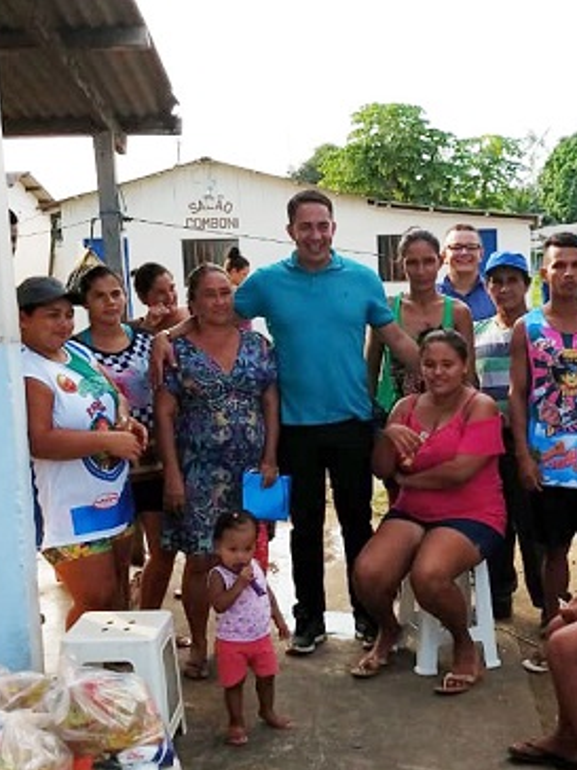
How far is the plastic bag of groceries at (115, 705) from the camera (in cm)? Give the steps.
Opposite edges: (49, 714), (160, 714)
True size ≈ 32.2 cm
Size in the image = 160 − 49 = 111 px
Focal length ≈ 1090 px
Depth = focal length × true size / size in the image = 1090 × 32.2 / 111 = 316.2 cm
